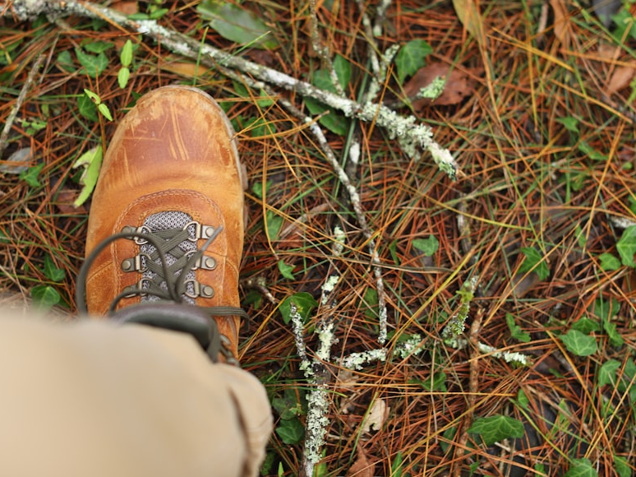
Prompt: the brown leather boot at (x=168, y=221) how wide
[centimetres]
Response: 11.2 cm

Prompt: gripper aperture needed for the mesh panel on boot at (x=185, y=246) in centimetres?
Response: 4.0 cm

Prompt: Using depth, how far is the mesh panel on boot at (x=185, y=246) from the brown leather boot at (x=168, y=221) in centimetres?
Response: 2.2 cm

